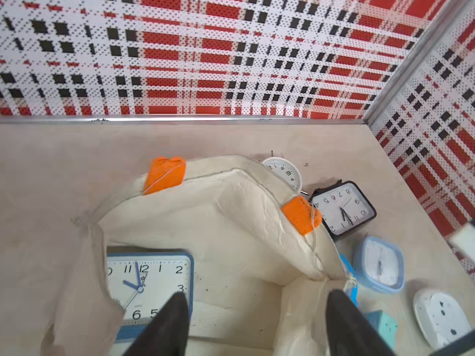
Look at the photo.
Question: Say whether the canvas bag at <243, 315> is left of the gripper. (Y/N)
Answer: Y.

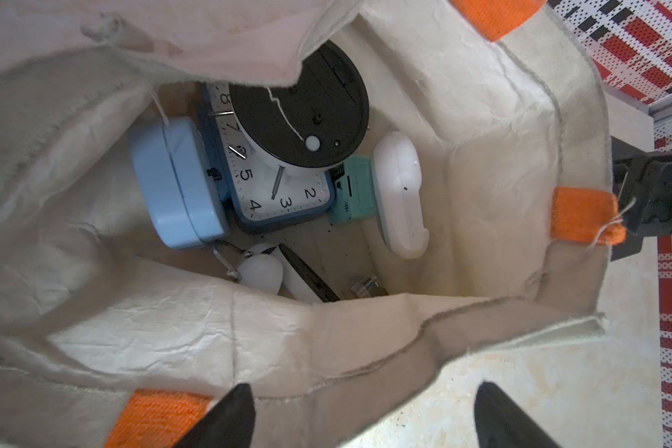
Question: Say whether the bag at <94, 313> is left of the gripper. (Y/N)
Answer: Y.

